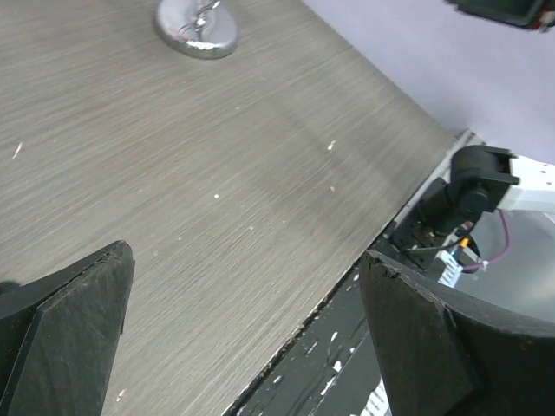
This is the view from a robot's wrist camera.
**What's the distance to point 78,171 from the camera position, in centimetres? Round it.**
43 cm

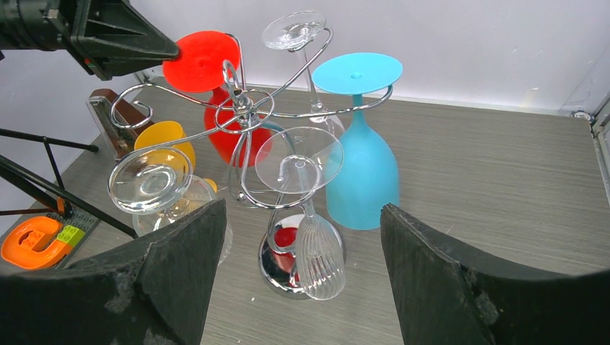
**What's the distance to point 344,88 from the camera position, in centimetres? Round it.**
25 cm

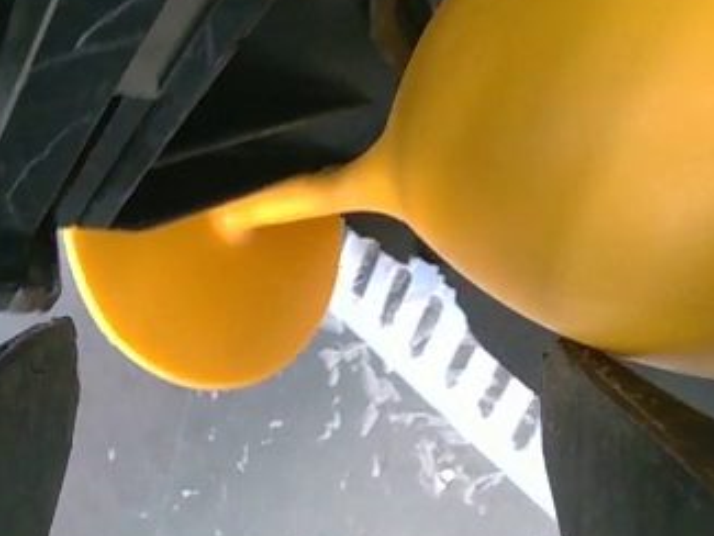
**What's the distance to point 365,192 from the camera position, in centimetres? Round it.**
17 cm

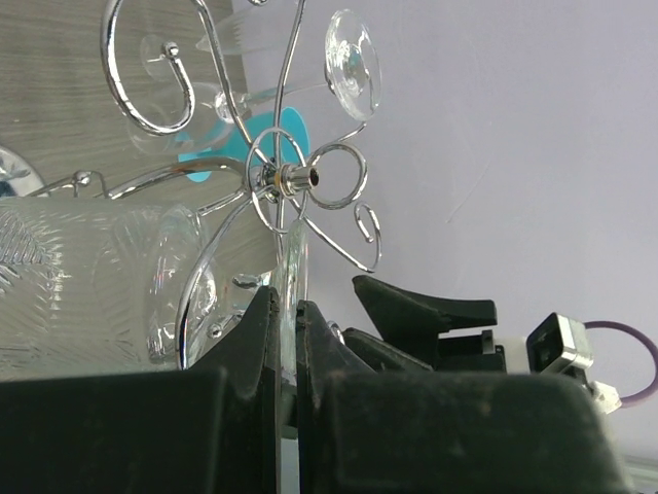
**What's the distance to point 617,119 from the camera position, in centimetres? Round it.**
63 cm

